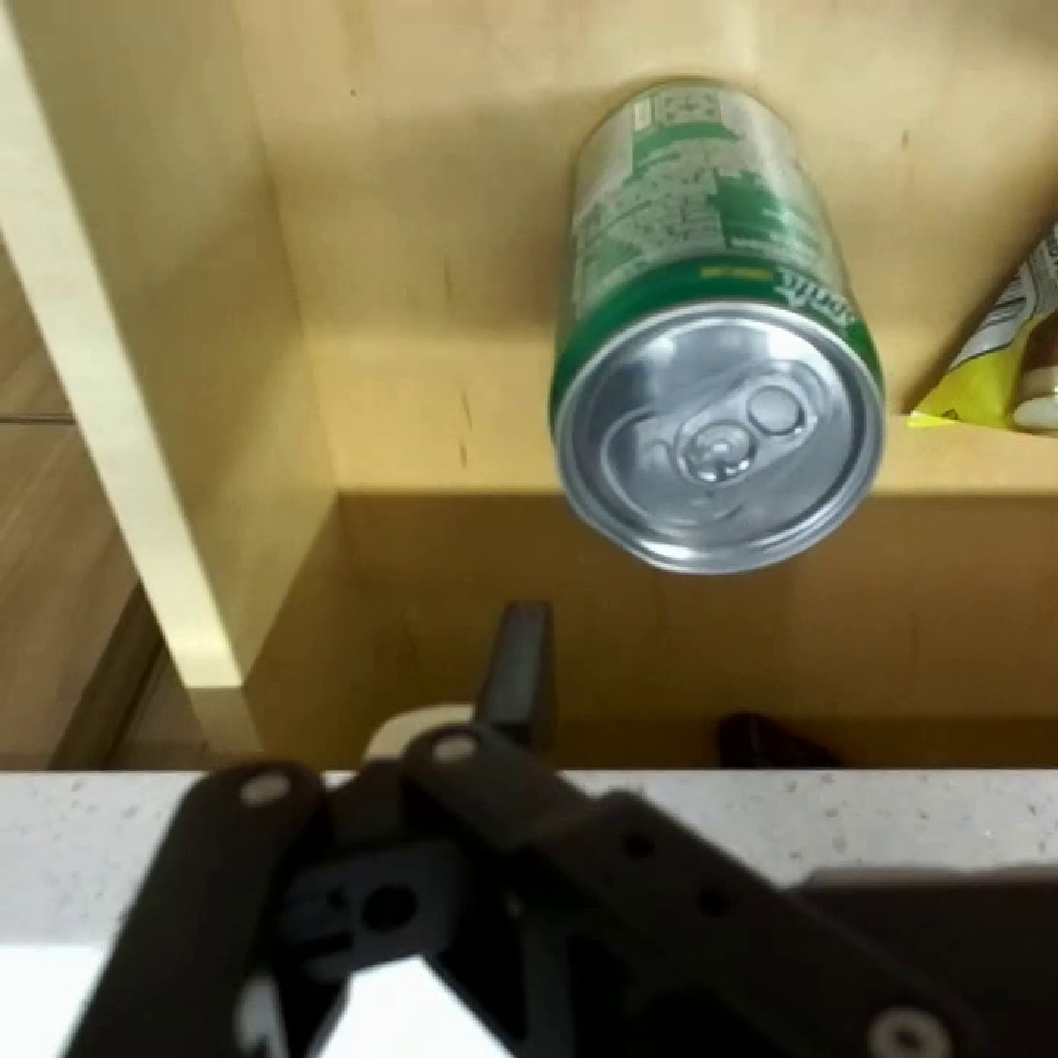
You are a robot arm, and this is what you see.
Query: I need the width of the can. Use millimetres. Number only.
Result: 49
Query: Along the viewing direction, how far away is the can (millimetres)? Number only.
Result: 172
